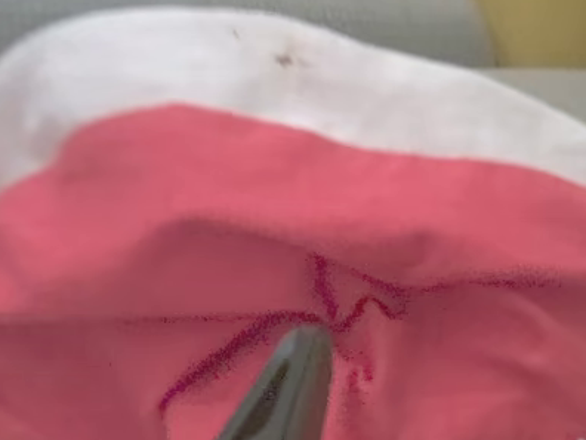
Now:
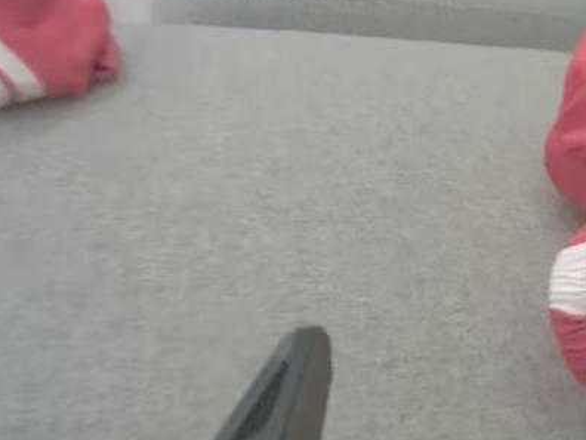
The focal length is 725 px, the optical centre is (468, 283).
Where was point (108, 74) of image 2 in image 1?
out of view
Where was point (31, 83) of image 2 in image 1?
out of view
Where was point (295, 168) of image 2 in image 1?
out of view
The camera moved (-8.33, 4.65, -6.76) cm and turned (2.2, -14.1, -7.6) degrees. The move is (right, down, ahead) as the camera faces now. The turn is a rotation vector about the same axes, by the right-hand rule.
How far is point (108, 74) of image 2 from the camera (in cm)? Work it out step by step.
In image 1: out of view, so can't triangulate
Depth ≈ 32.1 cm
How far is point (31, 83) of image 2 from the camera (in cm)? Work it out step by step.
In image 1: out of view, so can't triangulate
Depth ≈ 28.4 cm
